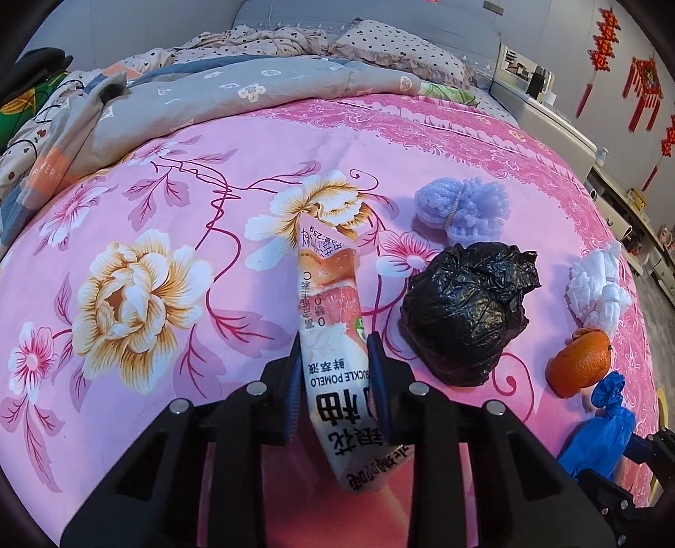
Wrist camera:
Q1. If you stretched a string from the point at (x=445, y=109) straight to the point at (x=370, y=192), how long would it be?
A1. 41.6 centimeters

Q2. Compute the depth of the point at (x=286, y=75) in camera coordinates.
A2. 38.7 centimeters

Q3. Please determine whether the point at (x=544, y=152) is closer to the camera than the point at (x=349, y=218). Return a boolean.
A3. false

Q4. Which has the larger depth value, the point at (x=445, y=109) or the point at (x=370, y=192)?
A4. the point at (x=445, y=109)

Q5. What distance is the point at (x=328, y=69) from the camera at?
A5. 40.6 centimeters

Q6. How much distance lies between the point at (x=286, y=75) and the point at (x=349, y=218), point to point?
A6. 41.7 centimeters

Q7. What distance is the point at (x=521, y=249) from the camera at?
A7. 19.3 centimeters

